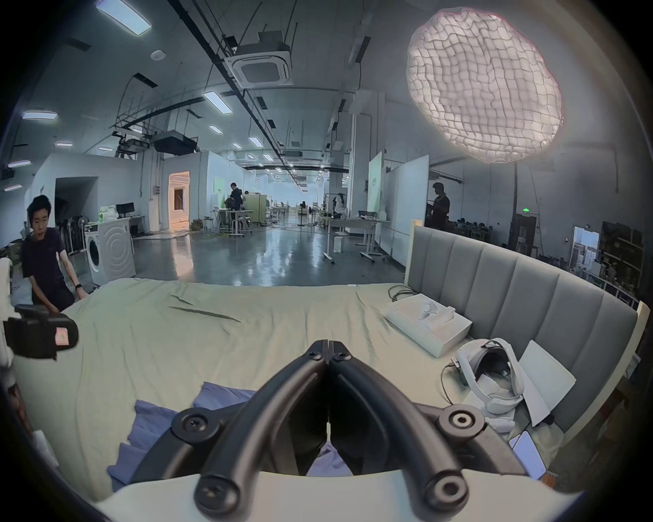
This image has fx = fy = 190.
Using depth, how far is the point at (195, 342) from the point at (384, 186)? I need it in feet. Answer in JSON. Answer: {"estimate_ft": 14.1}
What is the distance between the camera and the point at (171, 219)? I need it in feet. Answer in JSON. Answer: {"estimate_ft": 18.8}
Which has the lower depth value, the point at (399, 322) or the point at (195, 342)? Answer in JSON. Answer: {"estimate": "point at (195, 342)"}
How far is the point at (230, 253) from the point at (192, 218)? I need it in feet. Answer in JSON. Answer: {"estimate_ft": 13.3}
Can you tell how far the point at (384, 186) is from the camera? I need it in feet. Answer in JSON. Answer: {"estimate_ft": 12.9}
